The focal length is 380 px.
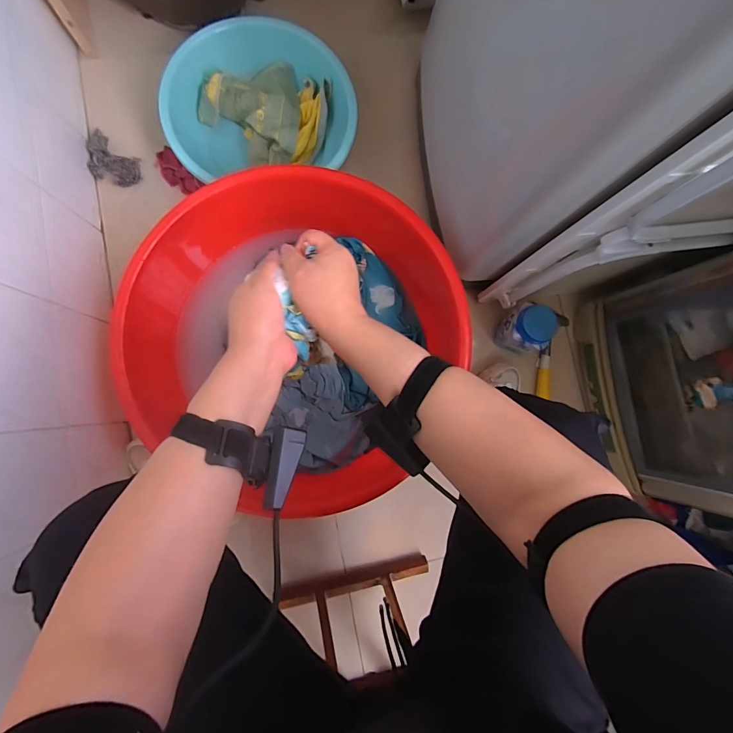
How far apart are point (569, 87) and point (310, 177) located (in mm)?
433

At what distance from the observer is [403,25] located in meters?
0.89

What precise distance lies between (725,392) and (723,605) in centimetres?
48.8

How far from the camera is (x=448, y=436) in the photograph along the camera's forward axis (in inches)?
12.36

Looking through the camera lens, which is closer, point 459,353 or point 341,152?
point 459,353

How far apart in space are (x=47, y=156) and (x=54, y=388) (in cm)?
40.5

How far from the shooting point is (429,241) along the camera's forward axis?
0.66 meters

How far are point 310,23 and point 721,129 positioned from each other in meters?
1.00

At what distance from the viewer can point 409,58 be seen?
91.6 cm

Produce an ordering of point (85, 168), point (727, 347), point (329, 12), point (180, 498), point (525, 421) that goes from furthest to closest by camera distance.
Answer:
point (329, 12) > point (85, 168) > point (727, 347) > point (525, 421) > point (180, 498)

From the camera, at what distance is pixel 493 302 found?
2.661 ft

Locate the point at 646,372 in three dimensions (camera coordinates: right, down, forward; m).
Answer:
(0.521, 0.011, 0.720)

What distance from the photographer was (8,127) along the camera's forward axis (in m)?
0.56

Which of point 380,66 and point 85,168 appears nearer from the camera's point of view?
point 85,168

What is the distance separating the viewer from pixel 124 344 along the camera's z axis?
0.59 meters

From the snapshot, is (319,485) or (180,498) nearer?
(180,498)

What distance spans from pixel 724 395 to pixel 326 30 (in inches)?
45.07

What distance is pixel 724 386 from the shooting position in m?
0.56

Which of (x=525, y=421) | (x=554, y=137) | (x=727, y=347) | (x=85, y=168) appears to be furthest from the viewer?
(x=85, y=168)

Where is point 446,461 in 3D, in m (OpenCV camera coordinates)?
(0.067, 0.080, 0.322)

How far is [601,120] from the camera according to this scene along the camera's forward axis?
374 millimetres

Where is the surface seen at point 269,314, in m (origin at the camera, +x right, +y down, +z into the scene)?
(-0.086, -0.046, 0.340)

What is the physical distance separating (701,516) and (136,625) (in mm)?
892
